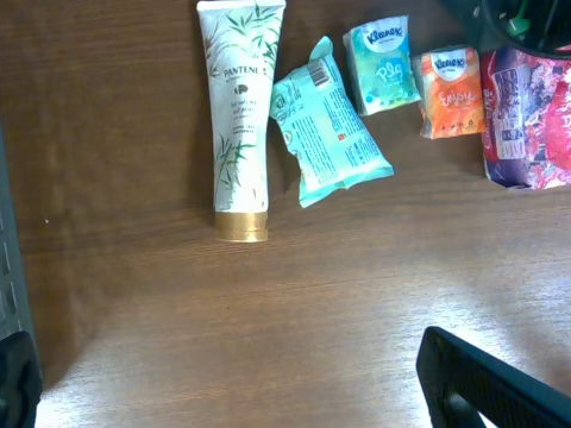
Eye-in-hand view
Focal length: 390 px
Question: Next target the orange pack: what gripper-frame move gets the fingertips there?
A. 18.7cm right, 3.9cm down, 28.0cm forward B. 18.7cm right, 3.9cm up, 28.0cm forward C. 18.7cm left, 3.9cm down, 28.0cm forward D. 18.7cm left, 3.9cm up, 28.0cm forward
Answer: B.

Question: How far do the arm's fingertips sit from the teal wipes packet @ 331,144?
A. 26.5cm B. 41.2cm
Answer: A.

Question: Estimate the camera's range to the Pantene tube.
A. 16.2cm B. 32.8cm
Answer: B.

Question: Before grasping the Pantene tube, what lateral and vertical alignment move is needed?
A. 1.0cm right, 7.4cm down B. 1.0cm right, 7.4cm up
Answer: B.

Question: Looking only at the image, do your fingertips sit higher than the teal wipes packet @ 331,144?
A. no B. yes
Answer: A.

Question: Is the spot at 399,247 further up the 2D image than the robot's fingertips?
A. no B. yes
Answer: B.

